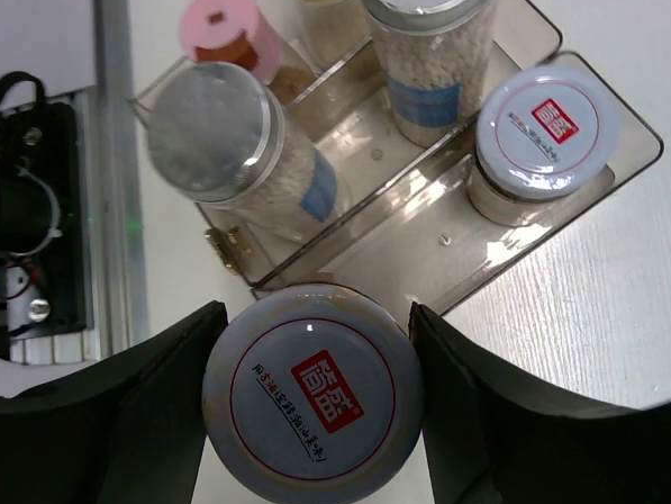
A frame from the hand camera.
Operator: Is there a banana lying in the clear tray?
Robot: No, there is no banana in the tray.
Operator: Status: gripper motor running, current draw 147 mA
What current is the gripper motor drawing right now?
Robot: The gripper motor is drawing 147 mA.
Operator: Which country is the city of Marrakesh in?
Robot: Marrakesh is in Morocco.
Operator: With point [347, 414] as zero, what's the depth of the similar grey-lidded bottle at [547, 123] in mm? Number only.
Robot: 90
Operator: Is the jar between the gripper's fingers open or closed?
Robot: Closed, with its lid on
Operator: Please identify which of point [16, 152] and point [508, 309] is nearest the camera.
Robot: point [508, 309]
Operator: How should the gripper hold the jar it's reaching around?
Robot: Grip it firmly but gently around its sides and keep it upright so it doesn't slip or spill.
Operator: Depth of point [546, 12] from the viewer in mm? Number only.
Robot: 306
